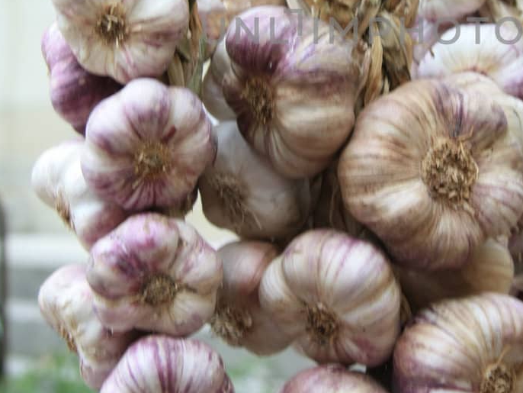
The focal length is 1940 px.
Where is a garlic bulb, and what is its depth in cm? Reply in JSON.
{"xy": [436, 169], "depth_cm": 66.6}
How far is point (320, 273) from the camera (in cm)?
65.7
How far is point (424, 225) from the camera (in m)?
0.66
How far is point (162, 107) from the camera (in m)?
0.65
